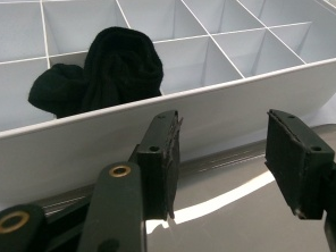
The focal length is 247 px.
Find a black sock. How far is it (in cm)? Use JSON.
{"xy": [108, 72], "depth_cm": 14.8}
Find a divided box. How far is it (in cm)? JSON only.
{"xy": [275, 87], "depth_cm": 16.3}
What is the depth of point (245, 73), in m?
0.264
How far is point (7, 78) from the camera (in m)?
0.160
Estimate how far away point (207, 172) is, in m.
0.186
